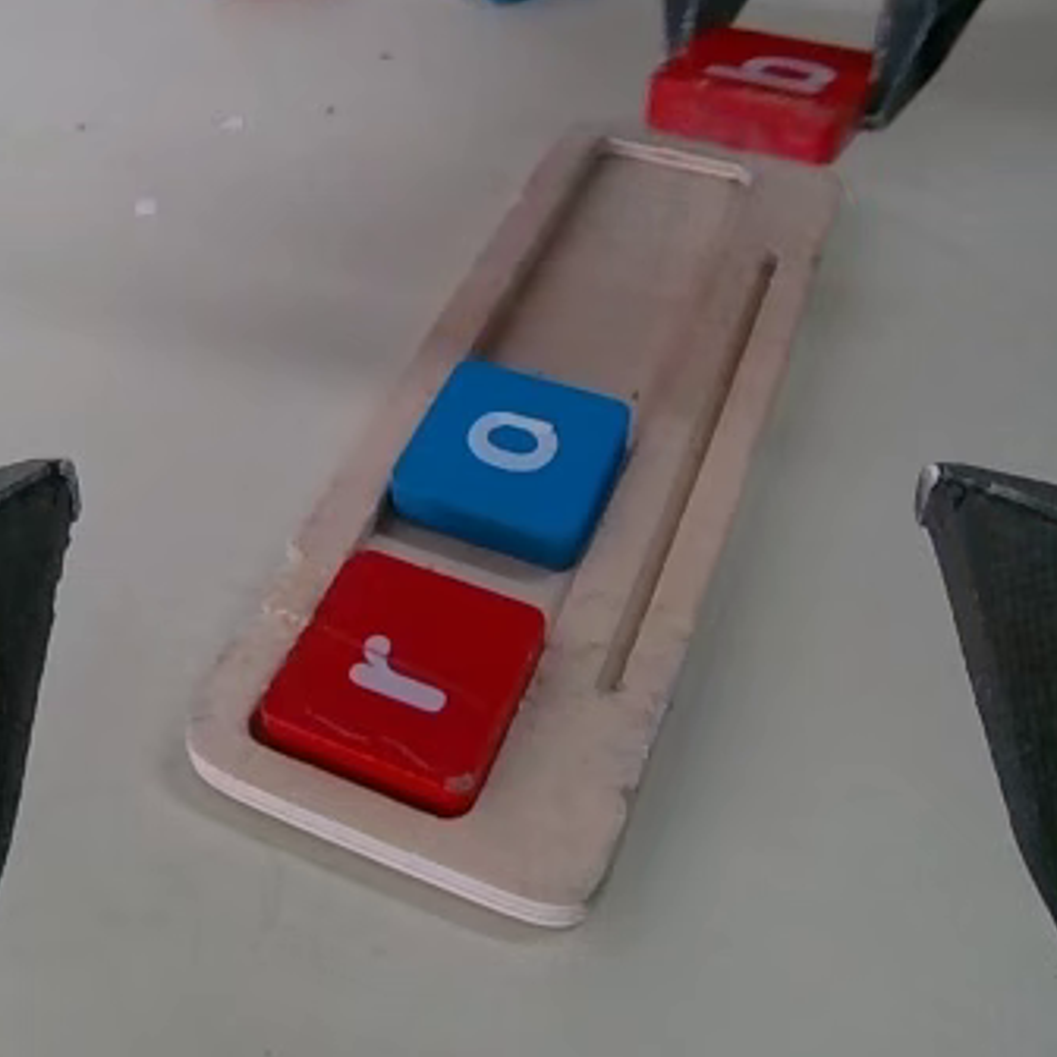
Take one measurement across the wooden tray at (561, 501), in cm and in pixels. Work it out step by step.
True size ≈ 6.0 cm
Edges: (371, 425), (713, 562)
Apparent size = √((713 - 371)² + (562 - 425)²) = 368 px
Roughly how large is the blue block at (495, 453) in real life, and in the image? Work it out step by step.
True size ≈ 3.3 cm
Edges: (418, 428), (609, 492)
Apparent size = √((609 - 418)² + (492 - 428)²) = 201 px
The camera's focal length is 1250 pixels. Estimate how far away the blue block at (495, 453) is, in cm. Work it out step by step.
Depth = focal length · true size / apparent size = 1250 · 3.3 / 201 = 20.5 cm
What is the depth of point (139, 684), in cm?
18.5
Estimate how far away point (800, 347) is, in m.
0.229
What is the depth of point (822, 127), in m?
0.188
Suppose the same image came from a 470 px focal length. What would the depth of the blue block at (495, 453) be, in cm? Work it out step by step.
Depth = focal length · true size / apparent size = 470 · 3.3 / 201 = 7.7 cm
